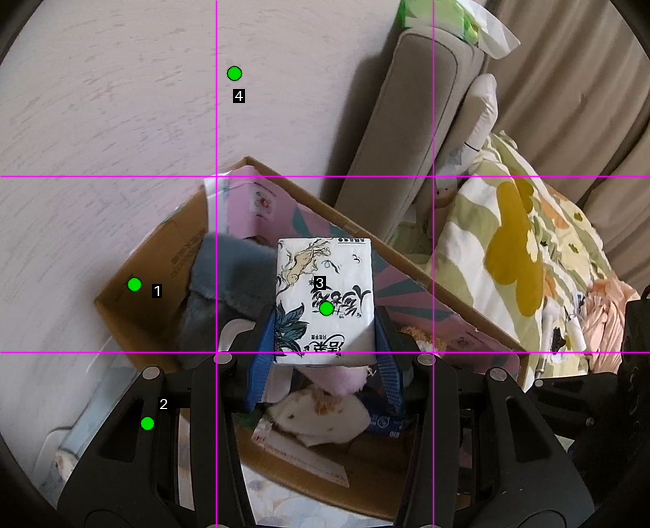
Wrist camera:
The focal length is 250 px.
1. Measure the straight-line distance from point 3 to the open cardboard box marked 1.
6.4 inches
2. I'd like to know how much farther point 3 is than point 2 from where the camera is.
2.5 inches
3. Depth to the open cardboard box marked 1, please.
6.2 inches
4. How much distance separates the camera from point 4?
5.9 inches
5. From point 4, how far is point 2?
8.9 inches
